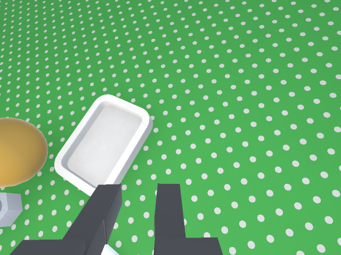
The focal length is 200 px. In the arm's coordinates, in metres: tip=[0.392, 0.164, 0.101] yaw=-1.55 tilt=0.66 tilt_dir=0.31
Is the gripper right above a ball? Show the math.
Ball: at (20, 151)
Where the gripper would land if lowered straight down: (166, 199)
Offset right in the image ≈ -0.125 m
Offset up in the image ≈ 0.042 m
Image right, in the arm's axes = (cos(yaw), sin(yaw)) = (cos(-1.55), sin(-1.55)) = (0.021, -1.000)
Image up, in the arm's axes = (-sin(yaw), cos(yaw)) = (1.000, 0.021)
Move = offset right * image right + offset up * image up = -0.125 * (0.021, -1.000) + 0.042 * (1.000, 0.021) = (0.039, 0.126) m
New position = tip + move = (0.392, 0.164) + (0.039, 0.126) = (0.431, 0.290) m
Distance to move = sqrt(0.039^2 + 0.126^2) = 0.132 m
Lined up (within 0.02 m)? 0.132 >= 0.02, so no
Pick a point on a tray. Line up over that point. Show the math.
Tray: at (104, 144)
Where the gripper would land if lowered straight down: (166, 199)
Offset right in the image ≈ -0.069 m
Offset up in the image ≈ 0.058 m
Image right, in the arm's axes = (cos(yaw), sin(yaw)) = (cos(-1.55), sin(-1.55)) = (0.021, -1.000)
Image up, in the arm's axes = (-sin(yaw), cos(yaw)) = (1.000, 0.021)
Move = offset right * image right + offset up * image up = -0.069 * (0.021, -1.000) + 0.058 * (1.000, 0.021) = (0.057, 0.070) m
New position = tip + move = (0.392, 0.164) + (0.057, 0.070) = (0.449, 0.234) m
Distance to move = sqrt(0.057^2 + 0.070^2) = 0.090 m
Already lined up (within 0.02 m)? 0.090 >= 0.02, so no
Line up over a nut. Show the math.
Nut: at (9, 208)
Where the gripper would land if lowered straight down: (166, 199)
Offset right in the image ≈ -0.157 m
Offset up in the image ≈ -0.006 m
Image right, in the arm's axes = (cos(yaw), sin(yaw)) = (cos(-1.55), sin(-1.55)) = (0.021, -1.000)
Image up, in the arm's axes = (-sin(yaw), cos(yaw)) = (1.000, 0.021)
Move = offset right * image right + offset up * image up = -0.157 * (0.021, -1.000) + (-0.006) * (1.000, 0.021) = (-0.009, 0.157) m
New position = tip + move = (0.392, 0.164) + (-0.009, 0.157) = (0.383, 0.321) m
Distance to move = sqrt((-0.009)^2 + 0.157^2) = 0.157 m
Already lined up (within 0.02 m)? 0.157 >= 0.02, so no
